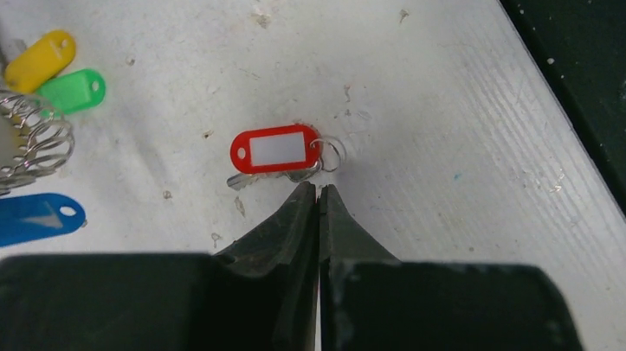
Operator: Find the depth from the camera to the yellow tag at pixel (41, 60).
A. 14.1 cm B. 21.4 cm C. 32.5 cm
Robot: B. 21.4 cm
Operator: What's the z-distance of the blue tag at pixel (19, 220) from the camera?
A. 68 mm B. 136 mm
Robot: B. 136 mm
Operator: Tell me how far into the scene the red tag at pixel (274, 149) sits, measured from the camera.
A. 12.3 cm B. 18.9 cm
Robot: B. 18.9 cm
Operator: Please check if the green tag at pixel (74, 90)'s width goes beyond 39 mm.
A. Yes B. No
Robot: B. No
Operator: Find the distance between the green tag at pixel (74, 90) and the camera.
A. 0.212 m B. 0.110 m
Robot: A. 0.212 m
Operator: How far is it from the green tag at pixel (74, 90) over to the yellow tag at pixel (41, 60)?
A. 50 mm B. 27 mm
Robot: B. 27 mm
